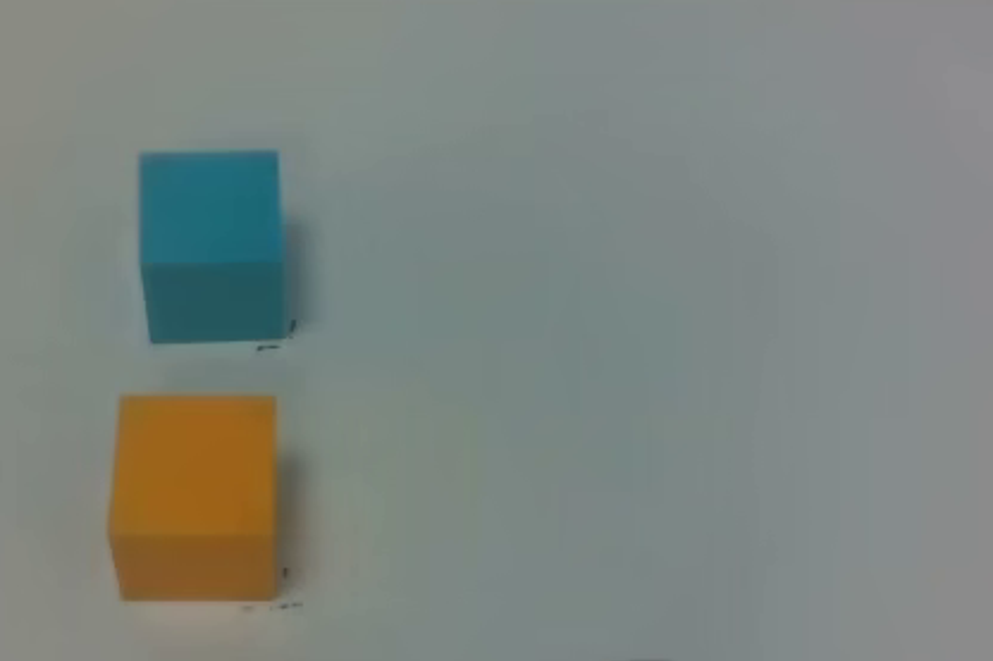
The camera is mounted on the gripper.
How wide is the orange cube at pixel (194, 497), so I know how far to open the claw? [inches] 1.6
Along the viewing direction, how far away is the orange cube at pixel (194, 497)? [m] 0.361
